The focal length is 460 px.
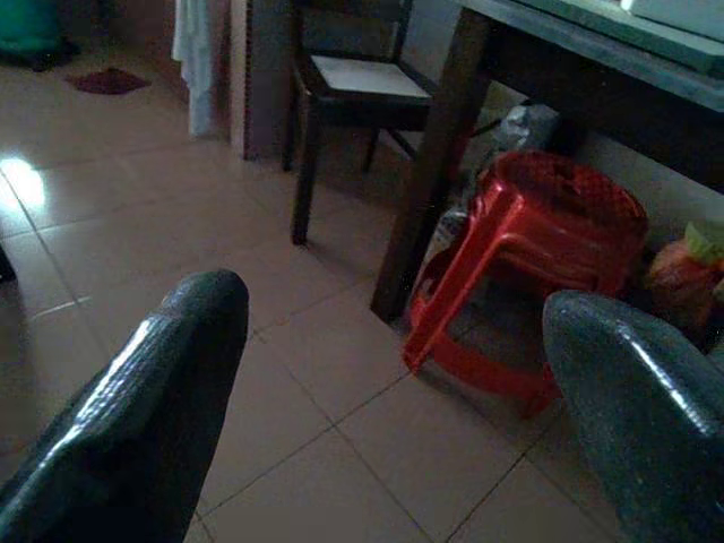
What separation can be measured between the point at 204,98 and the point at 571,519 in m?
1.530

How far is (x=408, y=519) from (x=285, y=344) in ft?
1.404

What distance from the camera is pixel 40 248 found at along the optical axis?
1.083 meters

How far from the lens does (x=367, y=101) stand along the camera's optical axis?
1050 mm

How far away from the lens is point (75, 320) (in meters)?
0.957

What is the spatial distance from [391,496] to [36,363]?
711 mm

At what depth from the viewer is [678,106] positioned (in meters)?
0.560

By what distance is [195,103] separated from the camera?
1.523 metres

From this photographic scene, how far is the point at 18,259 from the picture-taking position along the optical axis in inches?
41.25

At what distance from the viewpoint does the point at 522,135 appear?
1174mm

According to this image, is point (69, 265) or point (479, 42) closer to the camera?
point (479, 42)

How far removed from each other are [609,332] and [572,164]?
0.950 metres

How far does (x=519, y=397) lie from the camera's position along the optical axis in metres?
0.924

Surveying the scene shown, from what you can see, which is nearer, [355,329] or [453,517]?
[453,517]

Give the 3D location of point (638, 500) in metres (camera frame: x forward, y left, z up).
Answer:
(0.070, -0.041, -0.035)

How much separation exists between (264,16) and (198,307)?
142.4cm

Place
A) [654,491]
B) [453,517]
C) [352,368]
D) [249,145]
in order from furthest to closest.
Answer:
[249,145]
[352,368]
[453,517]
[654,491]

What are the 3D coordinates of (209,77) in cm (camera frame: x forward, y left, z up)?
(147.2, 49.8, 61.2)

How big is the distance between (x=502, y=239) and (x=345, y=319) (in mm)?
457

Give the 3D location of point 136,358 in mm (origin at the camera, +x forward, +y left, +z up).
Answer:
(67, 33, -13)

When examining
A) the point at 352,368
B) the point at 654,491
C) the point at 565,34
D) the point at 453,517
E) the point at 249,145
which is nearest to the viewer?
the point at 654,491

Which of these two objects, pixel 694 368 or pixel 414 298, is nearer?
pixel 694 368

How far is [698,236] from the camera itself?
103.5 cm
